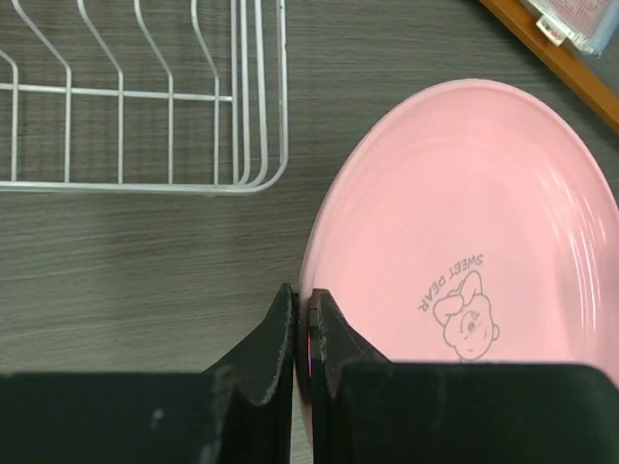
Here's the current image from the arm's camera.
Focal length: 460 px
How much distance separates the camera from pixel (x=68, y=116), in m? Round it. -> 0.30 m
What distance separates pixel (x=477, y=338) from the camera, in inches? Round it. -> 8 in
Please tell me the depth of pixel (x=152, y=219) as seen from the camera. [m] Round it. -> 0.31 m
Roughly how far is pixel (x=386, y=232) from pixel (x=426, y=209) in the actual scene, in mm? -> 23 mm
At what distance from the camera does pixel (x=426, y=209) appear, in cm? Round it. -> 19 cm
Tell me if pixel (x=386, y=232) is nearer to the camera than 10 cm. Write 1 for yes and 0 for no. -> 0
